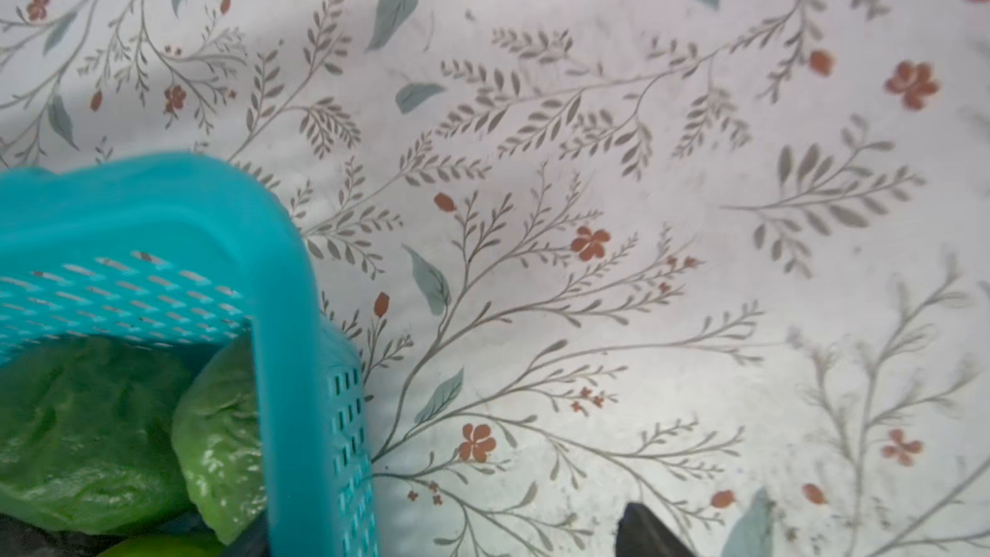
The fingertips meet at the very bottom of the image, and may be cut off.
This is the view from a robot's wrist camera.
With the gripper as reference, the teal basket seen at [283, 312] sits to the left.
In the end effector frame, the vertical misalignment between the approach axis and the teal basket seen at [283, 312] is 46 millimetres up.
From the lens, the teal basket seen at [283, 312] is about 85 millimetres away.
